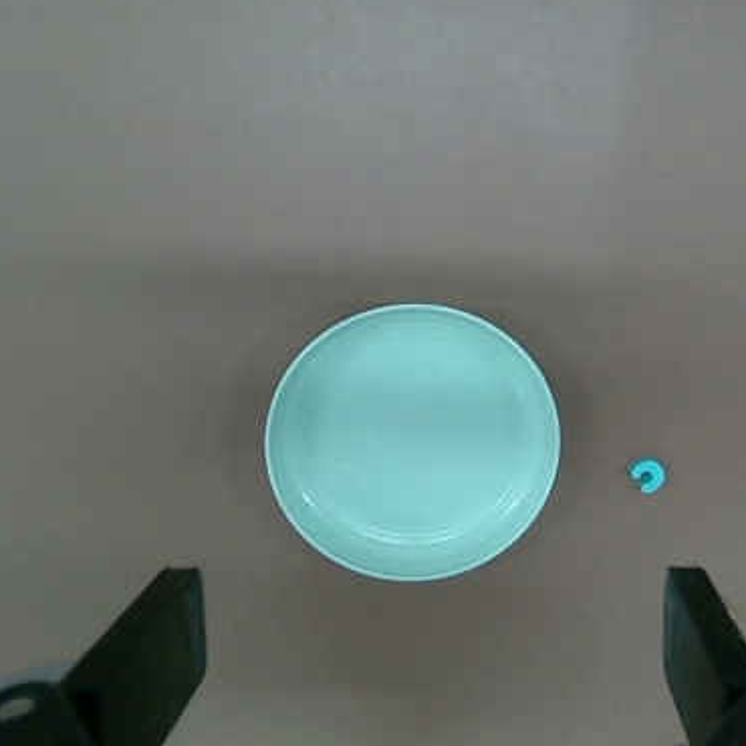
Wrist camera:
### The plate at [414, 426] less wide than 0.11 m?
no

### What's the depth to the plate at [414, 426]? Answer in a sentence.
Along the camera's viewing axis, the plate at [414, 426] is 0.546 m out.

